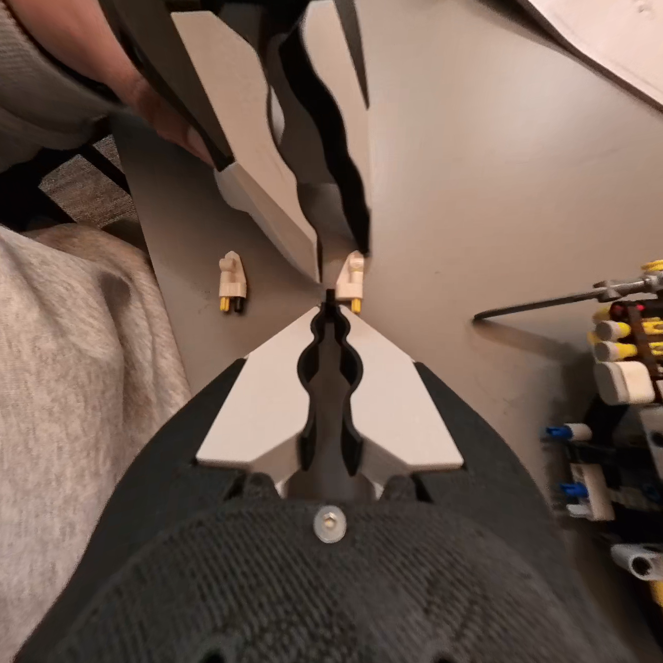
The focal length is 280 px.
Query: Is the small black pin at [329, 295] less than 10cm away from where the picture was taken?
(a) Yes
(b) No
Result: b
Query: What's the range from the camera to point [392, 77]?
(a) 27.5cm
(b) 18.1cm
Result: b
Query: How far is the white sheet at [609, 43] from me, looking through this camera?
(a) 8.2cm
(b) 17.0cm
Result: b
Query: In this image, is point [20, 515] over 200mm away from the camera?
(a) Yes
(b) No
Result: b
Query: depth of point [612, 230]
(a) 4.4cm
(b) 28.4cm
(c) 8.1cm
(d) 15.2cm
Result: d
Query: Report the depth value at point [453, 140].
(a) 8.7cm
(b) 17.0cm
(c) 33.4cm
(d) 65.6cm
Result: b
